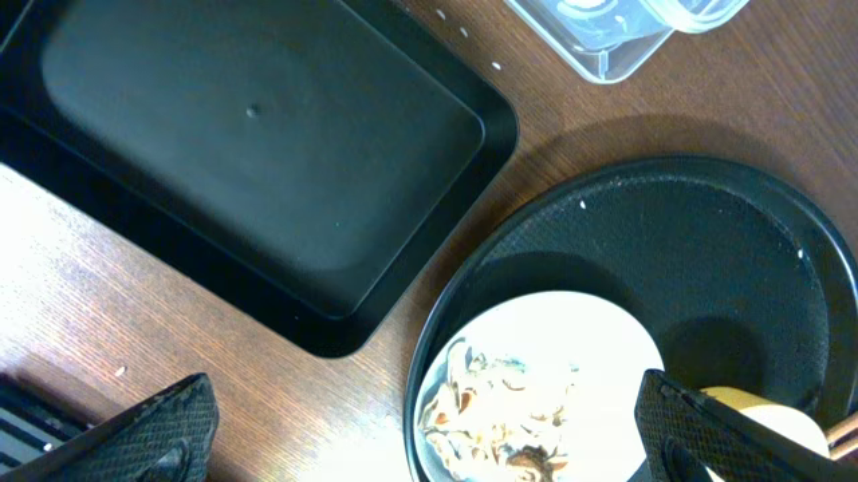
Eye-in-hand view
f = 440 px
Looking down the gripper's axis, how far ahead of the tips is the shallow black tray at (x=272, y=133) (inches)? About 8 in.
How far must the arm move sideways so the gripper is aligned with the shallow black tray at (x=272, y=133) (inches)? Left: 4 in.
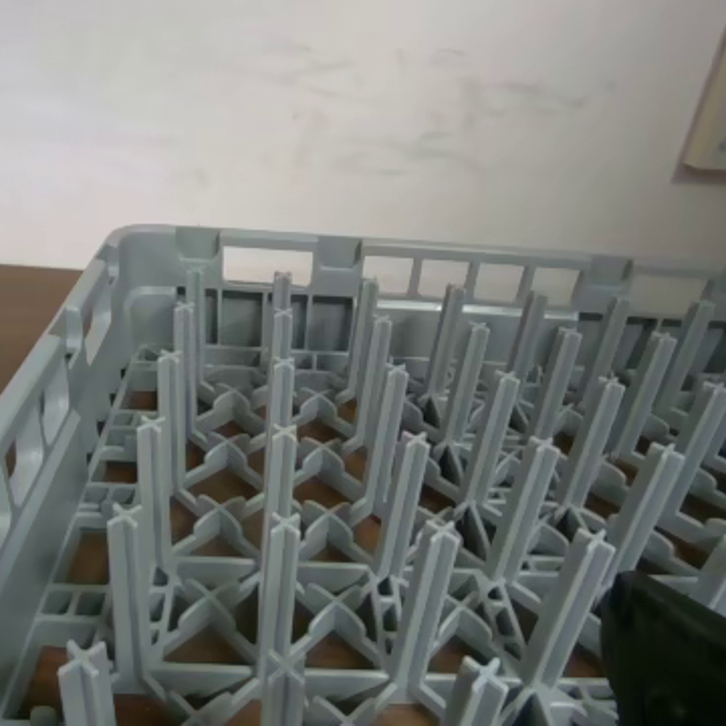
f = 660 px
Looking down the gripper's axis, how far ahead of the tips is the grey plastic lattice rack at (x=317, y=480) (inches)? About 9 in.
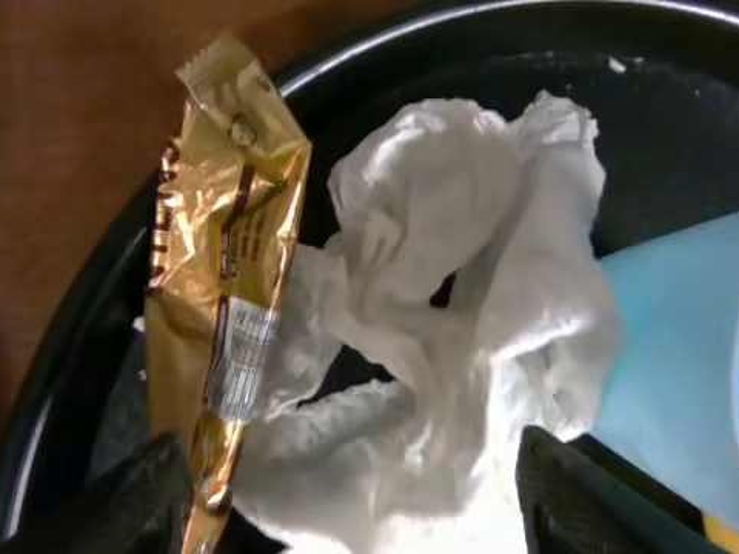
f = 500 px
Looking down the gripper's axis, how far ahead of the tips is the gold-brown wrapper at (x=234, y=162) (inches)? About 2 in.
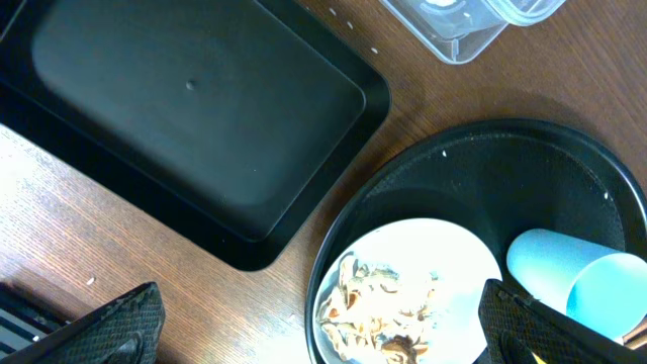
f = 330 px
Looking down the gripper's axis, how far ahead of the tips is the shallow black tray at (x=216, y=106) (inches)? About 8 in.
